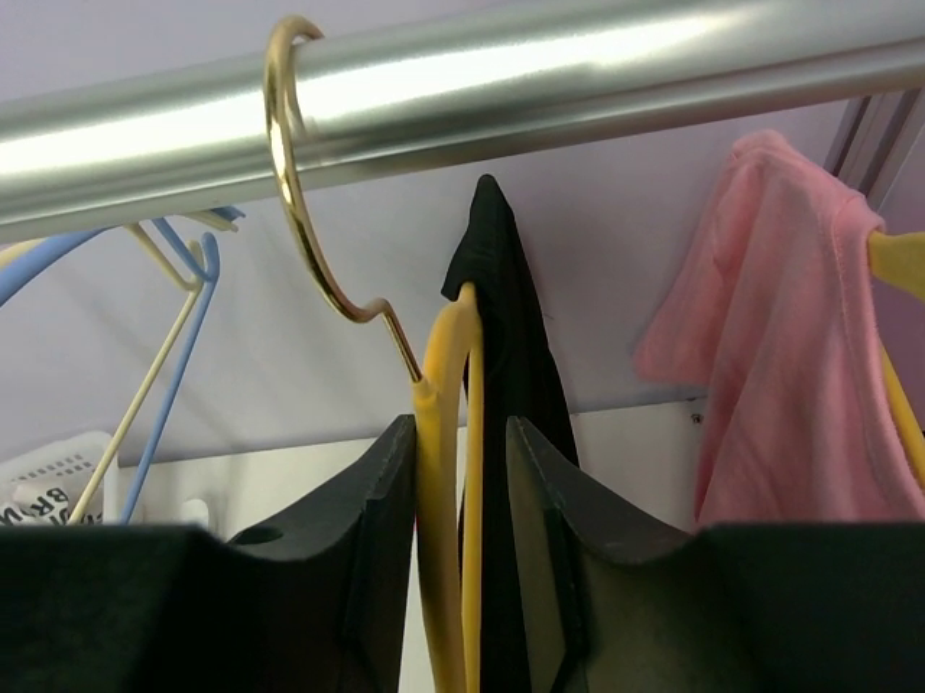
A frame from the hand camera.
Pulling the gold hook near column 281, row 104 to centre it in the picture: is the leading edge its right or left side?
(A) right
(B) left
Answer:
(A)
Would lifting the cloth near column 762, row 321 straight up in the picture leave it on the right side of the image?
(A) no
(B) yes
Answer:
(B)
